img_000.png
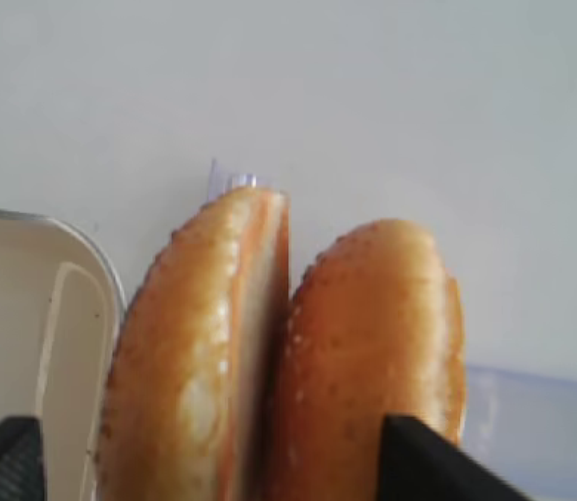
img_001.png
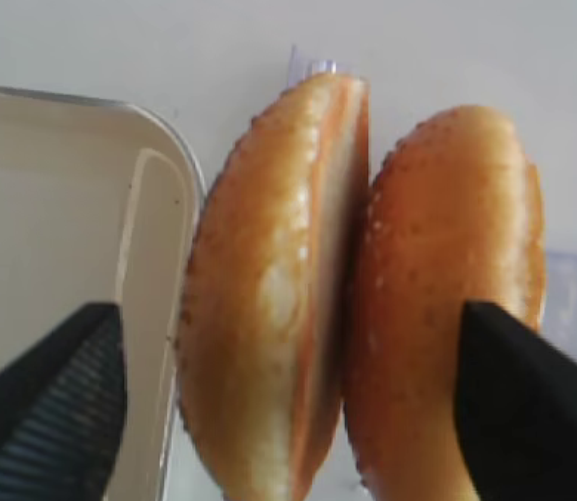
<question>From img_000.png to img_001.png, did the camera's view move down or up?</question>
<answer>Down</answer>
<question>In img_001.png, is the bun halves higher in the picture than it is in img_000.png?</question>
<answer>Yes</answer>
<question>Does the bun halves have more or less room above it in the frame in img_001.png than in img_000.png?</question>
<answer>Less</answer>
